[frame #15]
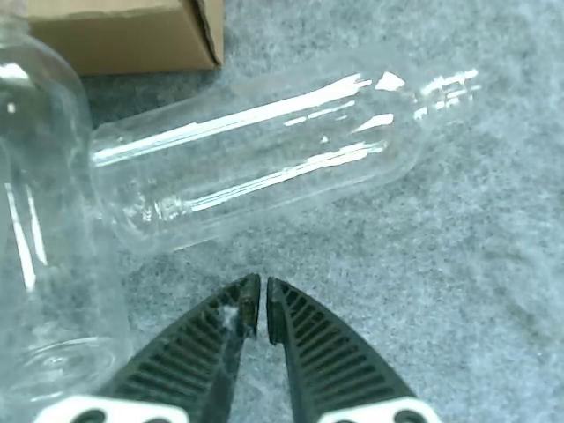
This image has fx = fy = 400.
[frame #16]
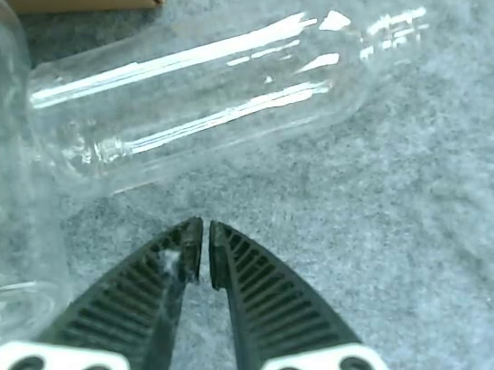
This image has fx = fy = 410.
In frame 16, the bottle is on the left.
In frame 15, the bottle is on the left.
